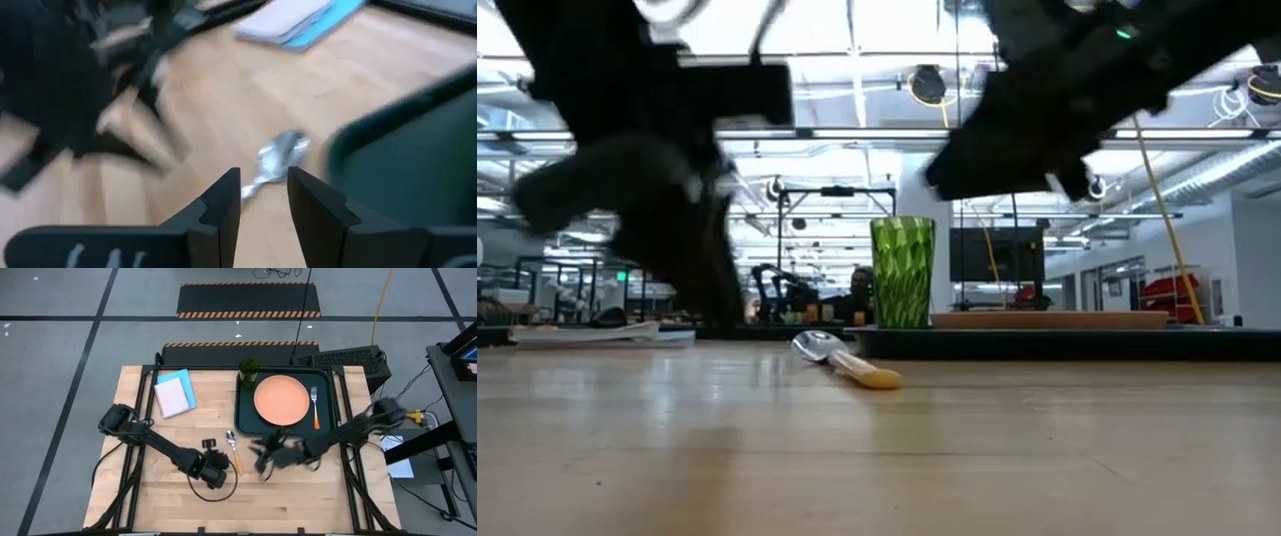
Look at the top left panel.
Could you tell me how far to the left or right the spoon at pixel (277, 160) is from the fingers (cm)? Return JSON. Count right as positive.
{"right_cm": 3.0}
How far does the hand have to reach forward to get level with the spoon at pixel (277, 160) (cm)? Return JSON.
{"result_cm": 14.0}
